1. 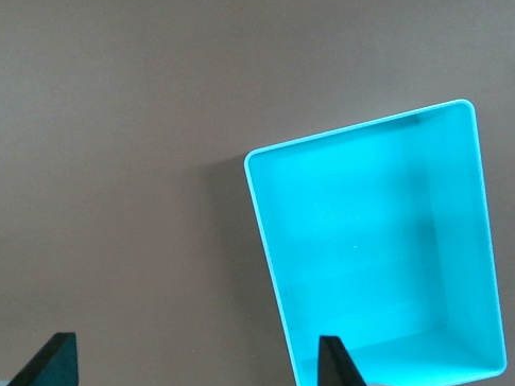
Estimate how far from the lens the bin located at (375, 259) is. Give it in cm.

55.3

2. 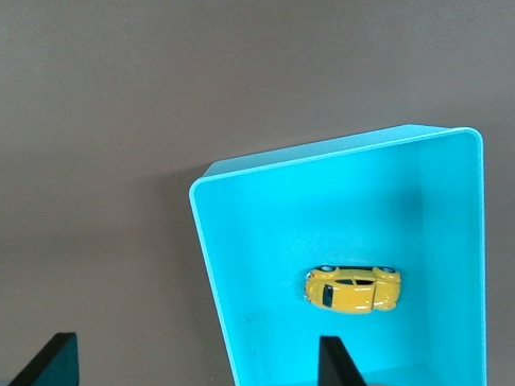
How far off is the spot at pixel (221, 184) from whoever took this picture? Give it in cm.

43.8

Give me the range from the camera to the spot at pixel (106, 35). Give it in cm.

39.1

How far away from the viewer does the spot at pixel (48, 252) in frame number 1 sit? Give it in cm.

51.0

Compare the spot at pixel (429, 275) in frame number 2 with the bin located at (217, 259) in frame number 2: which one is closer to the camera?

bin located at (217, 259) in frame number 2

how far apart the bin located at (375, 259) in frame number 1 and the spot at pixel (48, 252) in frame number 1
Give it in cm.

42.7

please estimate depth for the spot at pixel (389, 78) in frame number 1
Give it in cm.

51.7

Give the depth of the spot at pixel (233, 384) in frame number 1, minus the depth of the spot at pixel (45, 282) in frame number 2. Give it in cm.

10.5

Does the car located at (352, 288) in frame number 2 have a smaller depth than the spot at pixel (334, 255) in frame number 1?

Yes.

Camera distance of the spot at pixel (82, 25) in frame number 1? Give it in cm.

47.0

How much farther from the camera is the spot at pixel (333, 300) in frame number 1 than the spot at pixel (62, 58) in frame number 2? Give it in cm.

16.4

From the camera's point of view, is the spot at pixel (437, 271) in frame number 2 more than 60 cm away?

No.

